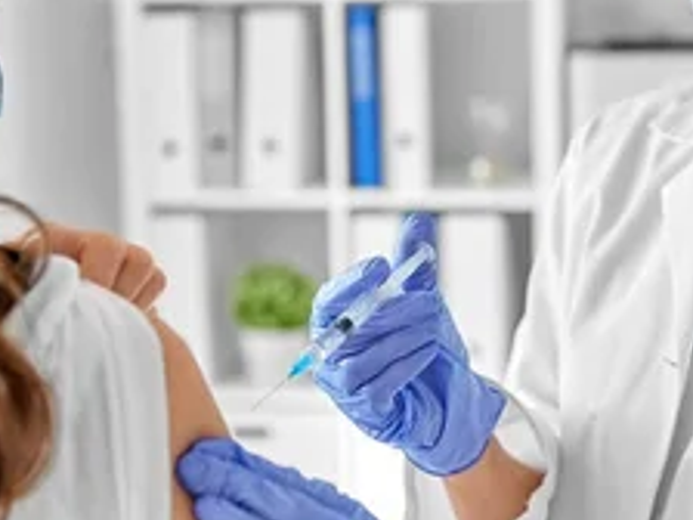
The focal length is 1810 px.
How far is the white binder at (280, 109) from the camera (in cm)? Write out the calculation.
Opposite edges: (280, 7), (280, 189)
Real size ≈ 31.1 cm
Apparent size = 189 - 7 = 182 px
Depth = focal length · real size / apparent size = 1810 · 31.1 / 182 = 309.3 cm
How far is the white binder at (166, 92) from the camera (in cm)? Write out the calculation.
Opposite edges: (165, 9), (172, 195)
Real size ≈ 31.9 cm
Apparent size = √((172 - 165)² + (195 - 9)²) = 186 px
Depth = focal length · real size / apparent size = 1810 · 31.9 / 186 = 310.4 cm
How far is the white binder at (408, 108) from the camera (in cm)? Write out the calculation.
Opposite edges: (405, 2), (408, 191)
Real size ≈ 31.9 cm
Apparent size = √((408 - 405)² + (191 - 2)²) = 189 px
Depth = focal length · real size / apparent size = 1810 · 31.9 / 189 = 305.5 cm
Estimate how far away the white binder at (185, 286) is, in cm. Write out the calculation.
Opposite edges: (195, 213), (209, 377)
Real size ≈ 28.7 cm
Apparent size = √((209 - 195)² + (377 - 213)²) = 165 px
Depth = focal length · real size / apparent size = 1810 · 28.7 / 165 = 314.8 cm
